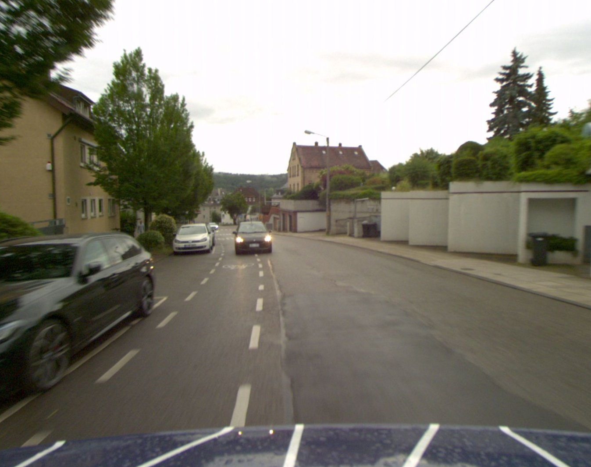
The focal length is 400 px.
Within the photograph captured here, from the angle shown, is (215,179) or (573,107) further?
(215,179)

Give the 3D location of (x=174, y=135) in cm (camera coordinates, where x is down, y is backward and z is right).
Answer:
(-432, -1763, -533)

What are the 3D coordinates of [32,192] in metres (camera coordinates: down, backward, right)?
(-1.80, -17.81, -11.66)

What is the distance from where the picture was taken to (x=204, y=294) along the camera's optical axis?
30.2 ft

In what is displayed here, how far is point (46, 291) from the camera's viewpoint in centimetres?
454

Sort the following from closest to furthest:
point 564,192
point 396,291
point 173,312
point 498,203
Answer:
point 173,312 → point 396,291 → point 564,192 → point 498,203

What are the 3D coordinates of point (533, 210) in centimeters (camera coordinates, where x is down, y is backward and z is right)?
(-70, -1188, 715)

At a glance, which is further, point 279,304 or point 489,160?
point 489,160

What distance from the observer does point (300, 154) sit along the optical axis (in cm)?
6510

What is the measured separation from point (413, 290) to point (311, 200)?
126 ft

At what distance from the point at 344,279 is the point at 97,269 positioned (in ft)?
20.1

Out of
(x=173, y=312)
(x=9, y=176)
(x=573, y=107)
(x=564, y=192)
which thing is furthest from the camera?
(x=573, y=107)

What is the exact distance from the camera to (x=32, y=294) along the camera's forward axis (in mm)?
4543

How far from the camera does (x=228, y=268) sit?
13.9 meters

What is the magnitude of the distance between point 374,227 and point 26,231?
819 inches

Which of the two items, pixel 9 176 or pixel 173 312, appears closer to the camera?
pixel 173 312

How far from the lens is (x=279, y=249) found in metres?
20.7

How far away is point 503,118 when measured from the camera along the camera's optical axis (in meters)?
32.0

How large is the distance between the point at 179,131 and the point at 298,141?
170 ft

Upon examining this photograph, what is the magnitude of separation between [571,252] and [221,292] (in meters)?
9.56

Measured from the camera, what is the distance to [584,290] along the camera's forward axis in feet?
25.0

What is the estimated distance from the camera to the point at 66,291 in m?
4.54

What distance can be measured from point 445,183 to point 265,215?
5400cm
